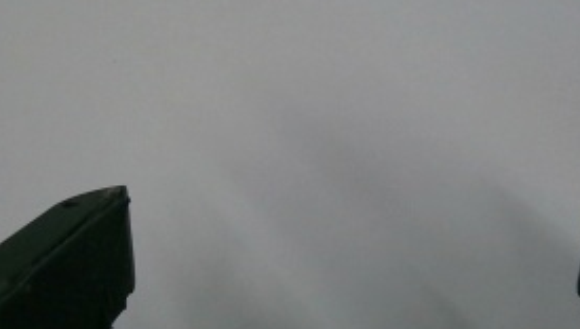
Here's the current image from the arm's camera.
Please report the distance between the lens and the surface at <555, 165>. Report lengths in inches. Leave out the unit. 5.6
Checking: how far is the surface at <374, 89> from the surface at <264, 127>? Report lengths in inches. Leave out the unit. 1.7
Is it more than 1 inch from the camera to the surface at <64, 315>? Answer yes or no. Yes
Range to the surface at <427, 197>? Report lengths in inches. Leave out the unit. 5.5
If I'm looking through this camera, how far away is the surface at <374, 89>? Report lengths in inches. Leave out the unit. 6.6
How far from the camera would you say the surface at <353, 169> is? Report lengths in inches. Leave out the unit. 5.8
